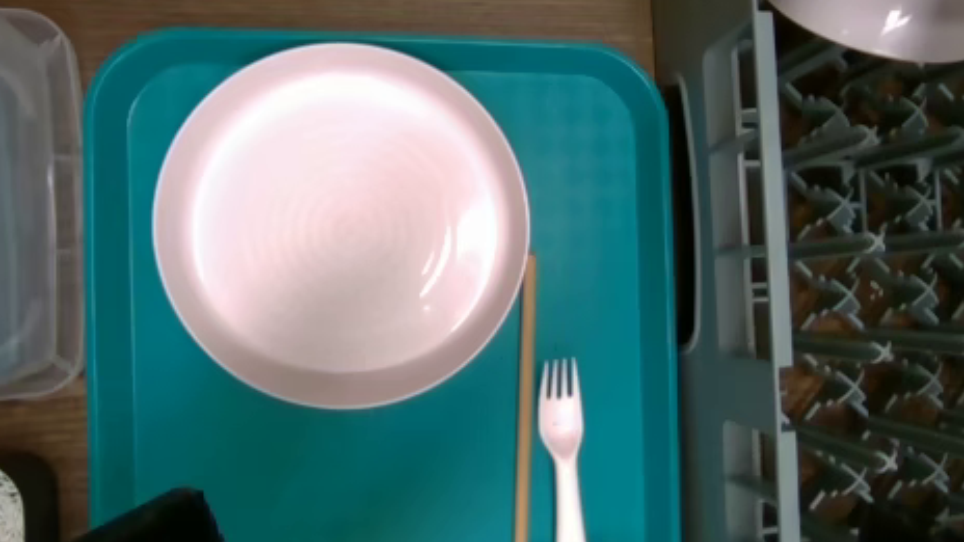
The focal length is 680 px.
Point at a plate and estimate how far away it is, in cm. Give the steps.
Pixel: (343, 223)
Endpoints: (154, 226), (528, 226)
Size in the image = 528 - 154 = 374 px
Physical size ≈ 18.6 cm
Distance from the camera = focal length * physical size / size in the image = 680 * 18.6 / 374 = 33.8 cm
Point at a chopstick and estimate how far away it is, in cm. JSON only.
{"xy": [528, 277], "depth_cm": 37.6}
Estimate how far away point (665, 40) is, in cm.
38.3
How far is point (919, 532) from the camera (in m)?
0.082
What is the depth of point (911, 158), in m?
0.374
